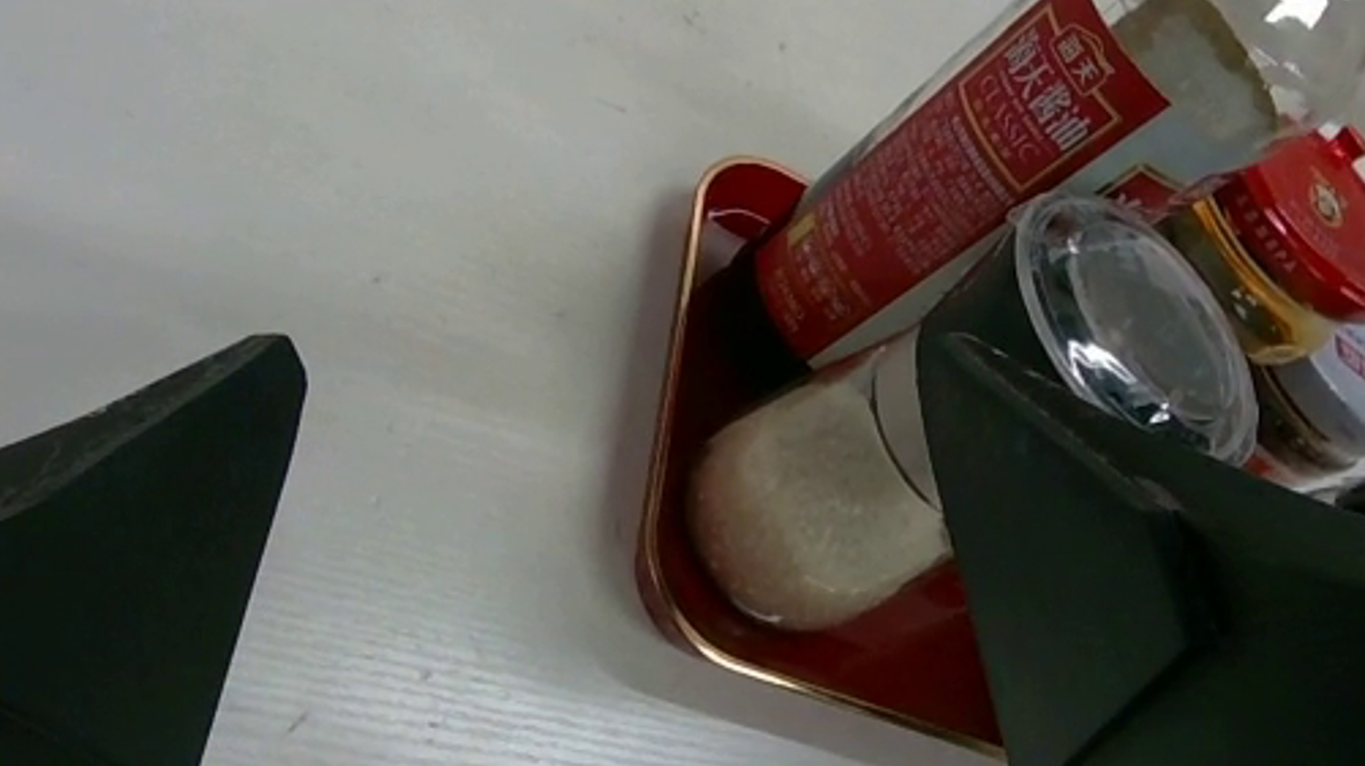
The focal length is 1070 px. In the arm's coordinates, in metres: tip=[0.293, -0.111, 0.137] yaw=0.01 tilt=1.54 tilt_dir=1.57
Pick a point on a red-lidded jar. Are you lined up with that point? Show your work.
Red-lidded jar: pixel (1298, 252)
Spot straight below the gripper: (337, 615)
Error right in the picture ≈ 0.179 m
Error up in the picture ≈ 0.075 m
Picture right, in the arm's axes = (cos(yaw), sin(yaw)) = (cos(0.01), sin(0.01)) = (1.000, 0.010)
Picture up, in the arm's axes = (-sin(yaw), cos(yaw)) = (-0.010, 1.000)
Move = error right × picture right + error up × picture up = 0.179 × (1.000, 0.010) + 0.075 × (-0.010, 1.000) = (0.178, 0.077) m
Goal = tip + move = (0.293, -0.111) + (0.178, 0.077) = (0.471, -0.034) m
Length of the move = √(0.178² + 0.077²) = 0.194 m
Lined up (within 0.02 m)? 0.194 ≥ 0.02, so no
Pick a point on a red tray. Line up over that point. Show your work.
Red tray: pixel (905, 663)
Spot straight below the gripper: (337, 615)
Error right in the picture ≈ 0.159 m
Error up in the picture ≈ 0.010 m, ignoring height (the point only appears below the landing spot because of the viewpoint)
Picture right, in the arm's axes = (cos(yaw), sin(yaw)) = (cos(0.01), sin(0.01)) = (1.000, 0.010)
Picture up, in the arm's axes = (-sin(yaw), cos(yaw)) = (-0.010, 1.000)
Move = error right × picture right + error up × picture up = 0.159 × (1.000, 0.010) + 0.010 × (-0.010, 1.000) = (0.159, 0.012) m
Goal = tip + move = (0.293, -0.111) + (0.159, 0.012) = (0.452, -0.099) m
Length of the move = √(0.159² + 0.012²) = 0.159 m
Lined up to begin with (within 0.02 m)? 0.159 ≥ 0.02, so no
